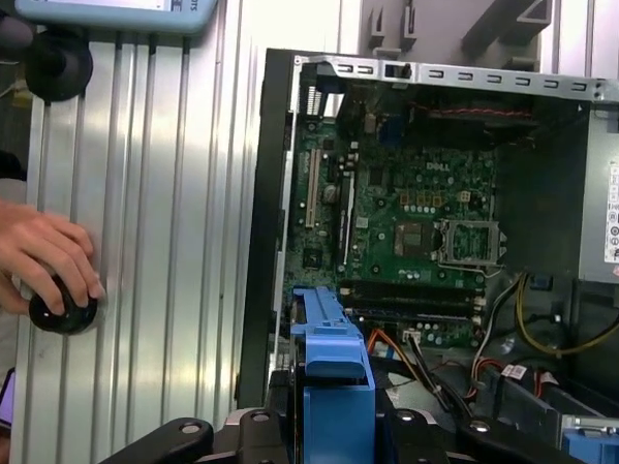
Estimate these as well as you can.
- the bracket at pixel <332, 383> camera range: 12 cm
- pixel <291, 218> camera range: 46 cm
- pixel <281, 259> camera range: 30 cm
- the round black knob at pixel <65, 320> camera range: 42 cm
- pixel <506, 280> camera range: 47 cm
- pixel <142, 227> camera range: 47 cm
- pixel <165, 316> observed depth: 47 cm
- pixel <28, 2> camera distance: 44 cm
